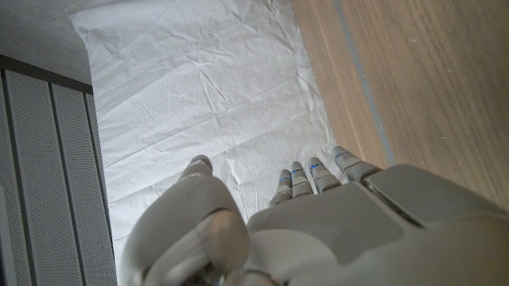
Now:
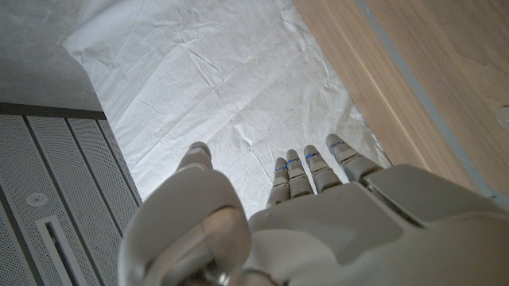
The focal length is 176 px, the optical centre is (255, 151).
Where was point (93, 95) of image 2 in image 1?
[88, 70]
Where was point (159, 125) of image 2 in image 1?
[149, 132]
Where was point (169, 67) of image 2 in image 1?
[176, 79]
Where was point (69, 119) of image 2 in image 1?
[53, 85]
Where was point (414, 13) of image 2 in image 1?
[425, 165]
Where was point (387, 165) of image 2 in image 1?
hidden
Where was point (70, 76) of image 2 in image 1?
[68, 44]
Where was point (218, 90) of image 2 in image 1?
[219, 118]
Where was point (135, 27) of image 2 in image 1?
[152, 28]
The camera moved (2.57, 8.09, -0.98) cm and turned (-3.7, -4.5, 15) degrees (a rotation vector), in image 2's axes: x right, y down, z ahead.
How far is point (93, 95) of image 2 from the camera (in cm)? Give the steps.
Match in image 1: (88, 70)
Lens distortion: small, but non-square pixels can throw off triangulation
Depth: about 138.0 cm
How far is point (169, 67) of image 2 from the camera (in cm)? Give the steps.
Match in image 1: (176, 79)
Lens distortion: small, but non-square pixels can throw off triangulation
Depth: about 63.6 cm
